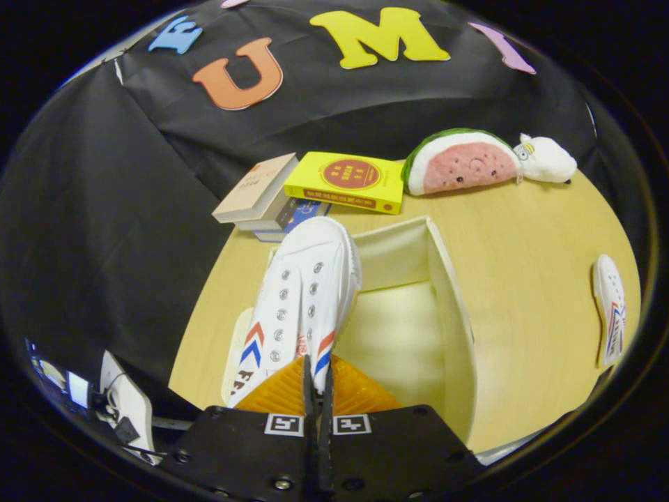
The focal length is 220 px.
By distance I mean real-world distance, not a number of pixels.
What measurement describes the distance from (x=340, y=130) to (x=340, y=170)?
0.26 m

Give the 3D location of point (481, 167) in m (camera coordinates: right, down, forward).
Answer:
(0.316, -0.205, 0.371)

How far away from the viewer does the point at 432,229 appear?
20.6cm

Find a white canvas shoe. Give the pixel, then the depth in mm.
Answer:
(301, 299), 154 mm

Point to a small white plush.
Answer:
(543, 160)

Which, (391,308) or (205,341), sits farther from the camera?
(205,341)

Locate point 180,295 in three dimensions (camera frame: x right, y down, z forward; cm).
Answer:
(-60.9, 20.0, 72.4)

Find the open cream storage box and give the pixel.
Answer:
[453, 306]

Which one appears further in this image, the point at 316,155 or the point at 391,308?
the point at 316,155

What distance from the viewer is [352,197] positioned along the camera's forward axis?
0.47 m

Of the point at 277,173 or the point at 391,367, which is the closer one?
the point at 391,367

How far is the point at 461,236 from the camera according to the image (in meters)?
0.37

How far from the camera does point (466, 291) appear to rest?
11.98 inches

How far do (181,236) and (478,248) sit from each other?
3.120 feet

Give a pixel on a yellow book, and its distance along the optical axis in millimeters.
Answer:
[349,181], 479 millimeters

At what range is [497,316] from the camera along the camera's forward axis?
255 mm

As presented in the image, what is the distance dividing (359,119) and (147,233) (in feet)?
2.81

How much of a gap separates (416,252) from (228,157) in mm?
820

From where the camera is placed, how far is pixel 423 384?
226 mm

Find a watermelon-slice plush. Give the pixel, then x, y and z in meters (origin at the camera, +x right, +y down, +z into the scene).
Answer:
(464, 164), at (0.272, -0.207, 0.376)

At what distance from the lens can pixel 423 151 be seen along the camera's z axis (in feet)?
1.32

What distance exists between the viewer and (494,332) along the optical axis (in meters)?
0.24

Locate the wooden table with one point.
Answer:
[534,231]
